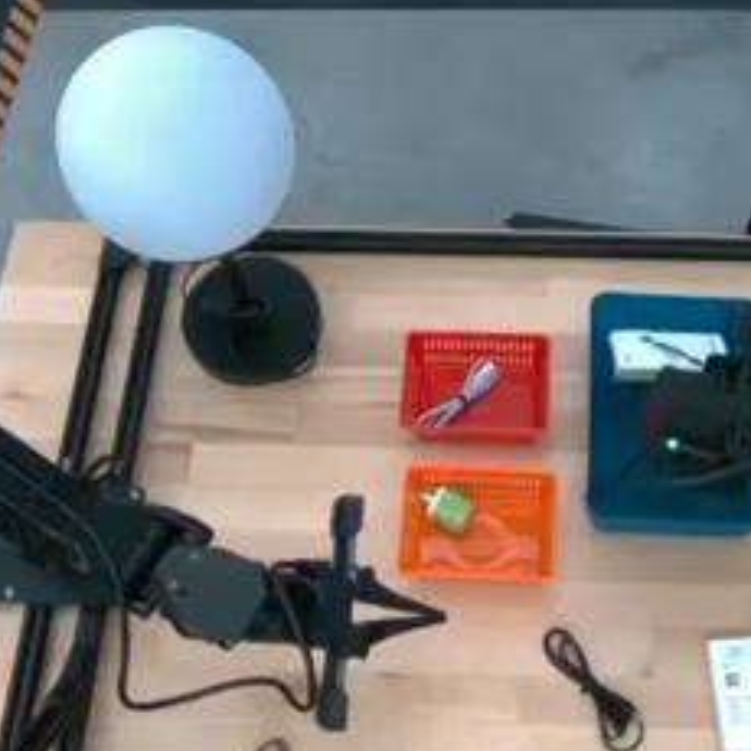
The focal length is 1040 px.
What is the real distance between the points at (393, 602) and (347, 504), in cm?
8.8
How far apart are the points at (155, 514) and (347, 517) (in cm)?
14.4
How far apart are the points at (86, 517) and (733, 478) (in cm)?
56.8
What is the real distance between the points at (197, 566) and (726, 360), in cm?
50.7
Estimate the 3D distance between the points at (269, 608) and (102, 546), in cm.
13.0
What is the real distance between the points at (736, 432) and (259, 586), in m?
0.393
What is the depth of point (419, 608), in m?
0.840
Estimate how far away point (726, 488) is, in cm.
99.2
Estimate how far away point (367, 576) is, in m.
0.826
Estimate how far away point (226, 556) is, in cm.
72.4
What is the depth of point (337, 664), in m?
0.821
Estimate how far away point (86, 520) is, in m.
0.761
